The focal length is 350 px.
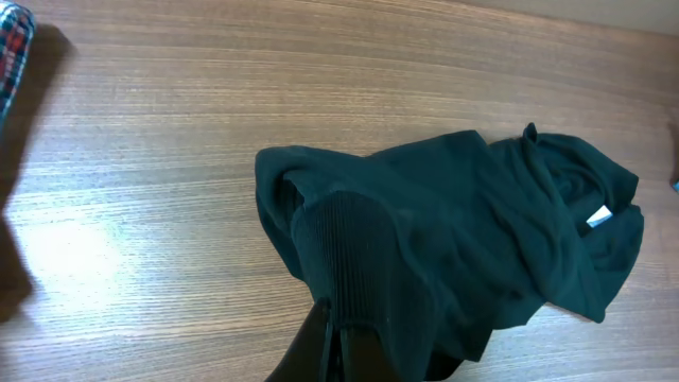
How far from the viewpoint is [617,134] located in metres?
0.478

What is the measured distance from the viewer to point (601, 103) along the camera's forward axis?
48.2 centimetres

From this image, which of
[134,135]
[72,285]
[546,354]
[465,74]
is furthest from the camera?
[465,74]

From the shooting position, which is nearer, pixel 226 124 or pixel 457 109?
pixel 226 124

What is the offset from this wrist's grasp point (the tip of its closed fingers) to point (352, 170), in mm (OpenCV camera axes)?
(13, -54, 228)

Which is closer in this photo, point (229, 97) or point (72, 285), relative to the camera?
point (72, 285)

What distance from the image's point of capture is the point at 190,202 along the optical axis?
1.042 ft

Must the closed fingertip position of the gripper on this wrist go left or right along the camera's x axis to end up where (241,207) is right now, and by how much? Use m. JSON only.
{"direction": "left", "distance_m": 0.093}

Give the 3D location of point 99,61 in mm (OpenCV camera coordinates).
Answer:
(-228, -124, 322)

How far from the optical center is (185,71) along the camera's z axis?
1.119 ft

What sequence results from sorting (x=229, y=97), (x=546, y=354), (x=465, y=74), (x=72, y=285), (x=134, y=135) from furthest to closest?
1. (x=465, y=74)
2. (x=546, y=354)
3. (x=229, y=97)
4. (x=134, y=135)
5. (x=72, y=285)

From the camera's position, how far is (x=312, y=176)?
30.1 cm

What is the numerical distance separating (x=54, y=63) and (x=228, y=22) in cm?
16.4

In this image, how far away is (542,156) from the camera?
411 mm

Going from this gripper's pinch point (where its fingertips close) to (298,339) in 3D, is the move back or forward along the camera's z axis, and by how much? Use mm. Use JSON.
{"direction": "back", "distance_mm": 26}

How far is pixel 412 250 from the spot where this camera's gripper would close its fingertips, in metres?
0.253

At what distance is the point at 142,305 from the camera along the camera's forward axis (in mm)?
291

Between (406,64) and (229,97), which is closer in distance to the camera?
(229,97)

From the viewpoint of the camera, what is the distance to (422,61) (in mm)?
417

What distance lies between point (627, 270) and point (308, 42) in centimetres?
46.0

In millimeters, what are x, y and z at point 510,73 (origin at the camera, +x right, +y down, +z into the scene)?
(224, -155, 449)

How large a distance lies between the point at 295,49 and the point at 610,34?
19.17 inches

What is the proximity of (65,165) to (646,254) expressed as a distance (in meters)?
0.668

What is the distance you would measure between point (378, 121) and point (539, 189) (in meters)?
0.202

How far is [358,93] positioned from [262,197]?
162 mm

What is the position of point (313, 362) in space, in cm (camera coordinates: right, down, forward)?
(-0.5, 3.0, 6.1)

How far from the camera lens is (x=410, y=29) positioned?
42.2 centimetres
